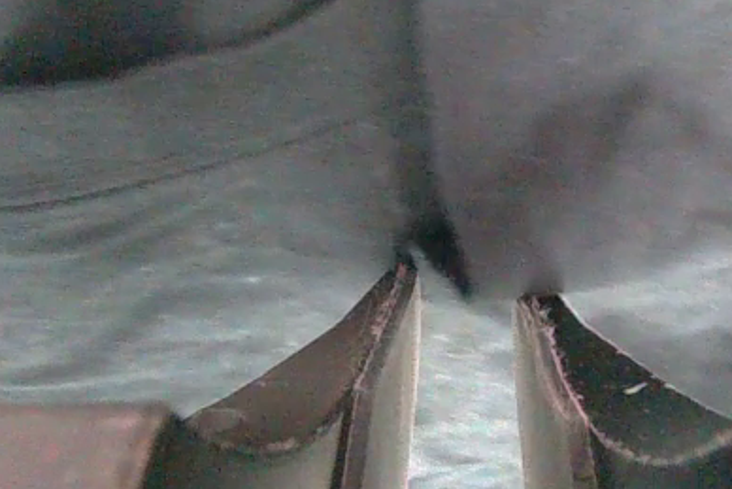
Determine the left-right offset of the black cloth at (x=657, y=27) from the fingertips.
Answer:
Roughly 31 millimetres right.
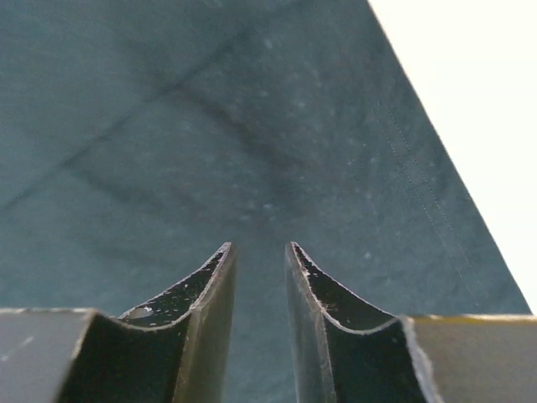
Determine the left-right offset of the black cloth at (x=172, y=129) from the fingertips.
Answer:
Roughly 48 millimetres left.
